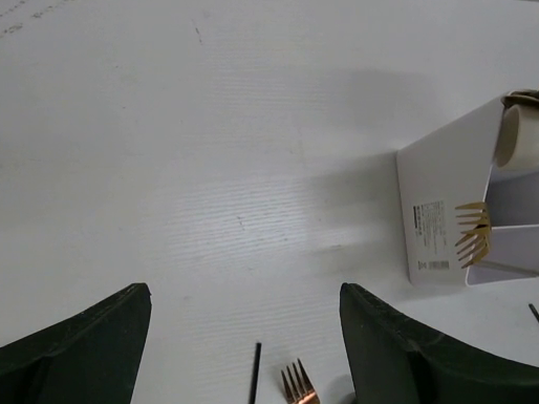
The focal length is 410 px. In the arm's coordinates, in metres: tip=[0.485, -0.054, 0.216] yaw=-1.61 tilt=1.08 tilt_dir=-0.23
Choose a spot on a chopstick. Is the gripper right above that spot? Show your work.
Chopstick: at (258, 346)
Going straight down, the gripper lands at: (172, 304)
Error right in the image ≈ 0.075 m
Error up in the image ≈ -0.036 m
Image right, in the arm's axes = (cos(yaw), sin(yaw)) = (cos(-1.61), sin(-1.61)) = (-0.039, -0.999)
Image up, in the arm's axes = (-sin(yaw), cos(yaw)) = (0.999, -0.039)
Move = error right * image right + error up * image up = 0.075 * (-0.039, -0.999) + (-0.036) * (0.999, -0.039) = (-0.039, -0.074) m
Target = tip + move = (0.485, -0.054) + (-0.039, -0.074) = (0.446, -0.128) m
Length of the move = sqrt((-0.039)^2 + (-0.074)^2) = 0.084 m
Lined up (within 0.02 m)? 0.084 >= 0.02, so no
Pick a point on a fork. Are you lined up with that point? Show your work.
Fork: at (302, 397)
Going straight down, the gripper lands at: (172, 304)
Error right in the image ≈ 0.115 m
Error up in the image ≈ -0.081 m
Image right, in the arm's axes = (cos(yaw), sin(yaw)) = (cos(-1.61), sin(-1.61)) = (-0.039, -0.999)
Image up, in the arm's axes = (-sin(yaw), cos(yaw)) = (0.999, -0.039)
Move = error right * image right + error up * image up = 0.115 * (-0.039, -0.999) + (-0.081) * (0.999, -0.039) = (-0.085, -0.112) m
Target = tip + move = (0.485, -0.054) + (-0.085, -0.112) = (0.400, -0.166) m
Length of the move = sqrt((-0.085)^2 + (-0.112)^2) = 0.141 m
Lined up (within 0.02 m)? 0.141 >= 0.02, so no
